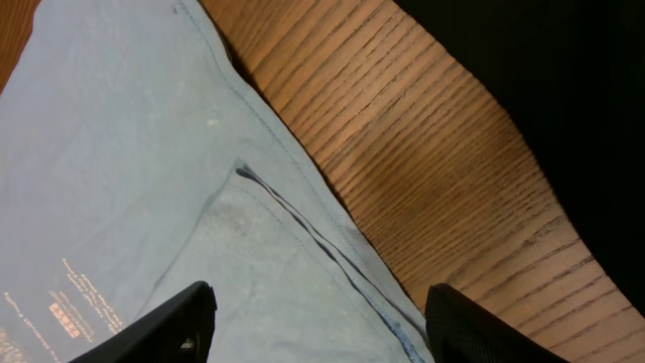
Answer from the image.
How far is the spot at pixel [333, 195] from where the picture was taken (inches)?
Roughly 7.6 in.

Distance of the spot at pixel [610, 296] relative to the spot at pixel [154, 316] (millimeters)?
roughly 200 mm

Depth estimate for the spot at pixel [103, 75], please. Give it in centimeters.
Around 22.9 cm.

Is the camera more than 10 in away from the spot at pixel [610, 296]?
no

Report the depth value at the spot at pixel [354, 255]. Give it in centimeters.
Looks like 19.8 cm.

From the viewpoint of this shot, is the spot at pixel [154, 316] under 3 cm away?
no

